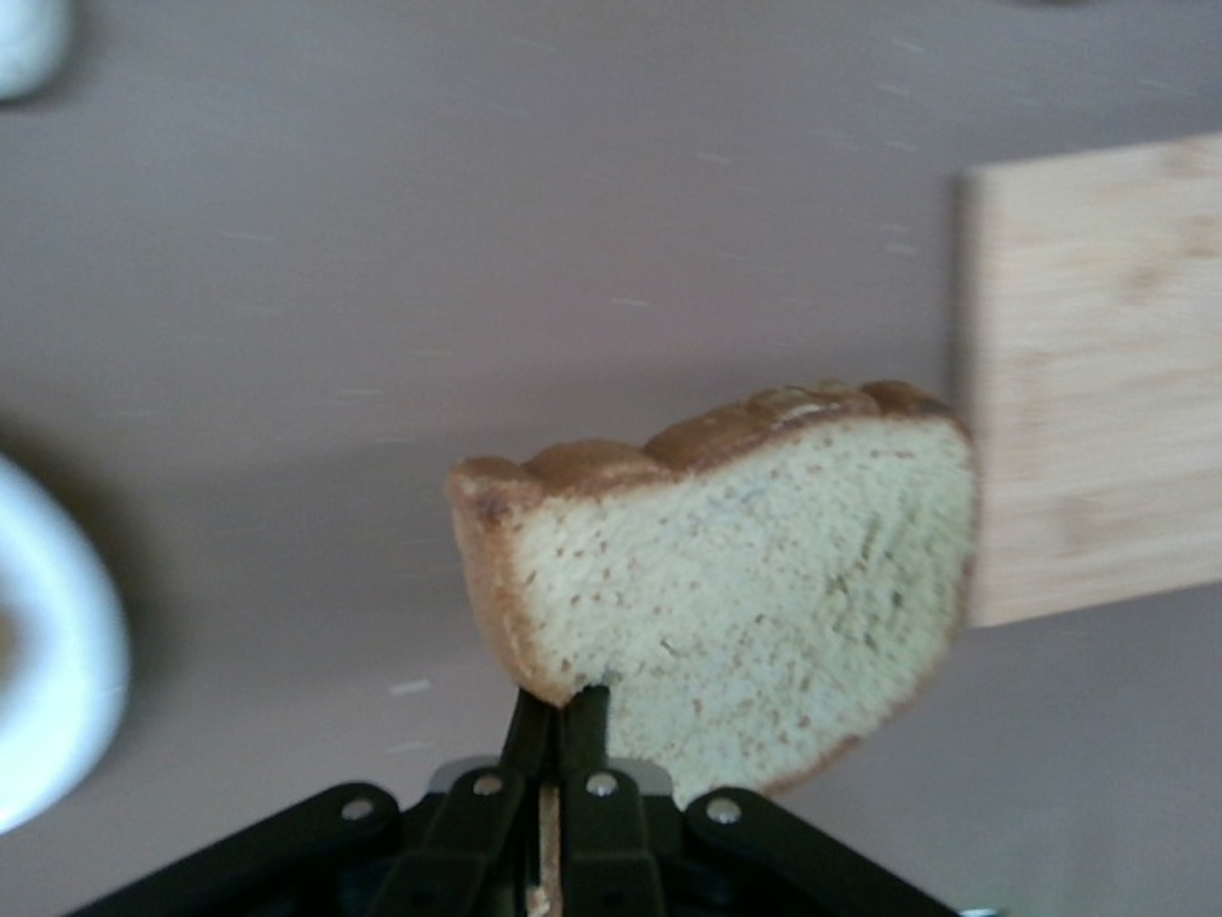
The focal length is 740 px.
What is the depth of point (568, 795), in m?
0.115
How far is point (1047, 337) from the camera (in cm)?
35.5
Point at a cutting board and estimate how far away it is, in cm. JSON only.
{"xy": [1093, 249], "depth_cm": 34.5}
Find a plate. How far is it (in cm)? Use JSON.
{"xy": [65, 673], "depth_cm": 32.0}
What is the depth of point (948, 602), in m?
0.189
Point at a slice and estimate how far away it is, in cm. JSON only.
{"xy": [753, 572], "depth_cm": 16.3}
